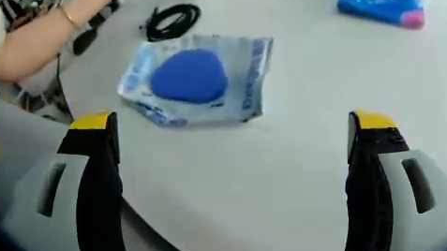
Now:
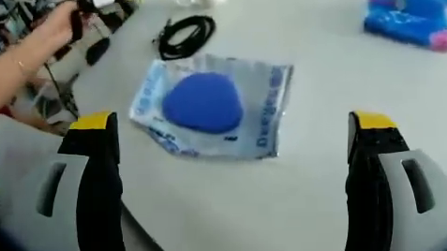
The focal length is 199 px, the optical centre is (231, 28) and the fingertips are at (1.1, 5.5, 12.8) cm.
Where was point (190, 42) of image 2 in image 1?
[176, 27]
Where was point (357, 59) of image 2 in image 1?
[332, 35]
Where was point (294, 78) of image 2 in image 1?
[274, 50]
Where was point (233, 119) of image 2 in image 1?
[219, 88]
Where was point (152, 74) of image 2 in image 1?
[140, 54]
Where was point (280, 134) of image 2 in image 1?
[264, 92]
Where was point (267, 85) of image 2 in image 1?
[250, 56]
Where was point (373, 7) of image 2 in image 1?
out of view
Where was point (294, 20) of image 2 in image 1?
[274, 4]
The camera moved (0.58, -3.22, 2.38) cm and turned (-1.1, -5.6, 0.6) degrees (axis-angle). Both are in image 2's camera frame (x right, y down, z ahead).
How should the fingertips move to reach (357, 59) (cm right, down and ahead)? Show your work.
In image 1: (332, 35)
Lens distortion: too large to triangulate
Depth by eye ≈ 18.3 cm
Right of the camera ≈ 13.6 cm
Down from the camera ≈ 3.4 cm
From the fingertips = (right, down, depth) − fingertips = (13.6, 3.4, 18.3) − (1.1, 5.5, 12.8) = (12.5, -2.1, 5.5) cm
Is that point where the fingertips would close? no
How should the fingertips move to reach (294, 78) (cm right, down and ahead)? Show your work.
In image 1: (274, 50)
Lens distortion: too large to triangulate
Depth by eye ≈ 20.5 cm
Right of the camera ≈ 6.9 cm
Down from the camera ≈ 5.5 cm
From the fingertips = (right, down, depth) − fingertips = (6.9, 5.5, 20.5) − (1.1, 5.5, 12.8) = (5.8, 0.0, 7.7) cm
Is that point where the fingertips would close? no
